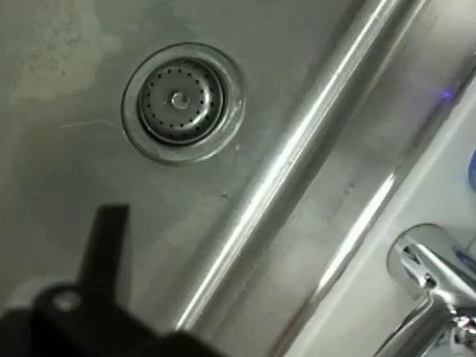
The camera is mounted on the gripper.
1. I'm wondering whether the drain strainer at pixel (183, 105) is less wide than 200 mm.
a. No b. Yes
b
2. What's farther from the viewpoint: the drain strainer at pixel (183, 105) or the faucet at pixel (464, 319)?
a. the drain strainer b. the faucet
a
